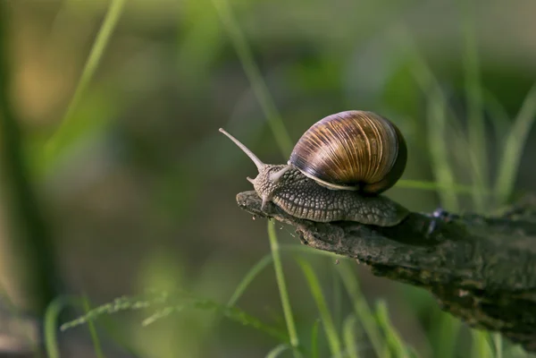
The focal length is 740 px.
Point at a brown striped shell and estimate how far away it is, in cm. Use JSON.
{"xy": [352, 152], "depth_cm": 22.7}
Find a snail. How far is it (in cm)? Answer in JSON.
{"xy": [338, 171], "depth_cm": 22.9}
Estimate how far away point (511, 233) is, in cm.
21.4
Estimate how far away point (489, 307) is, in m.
0.21
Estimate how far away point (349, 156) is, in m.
0.23
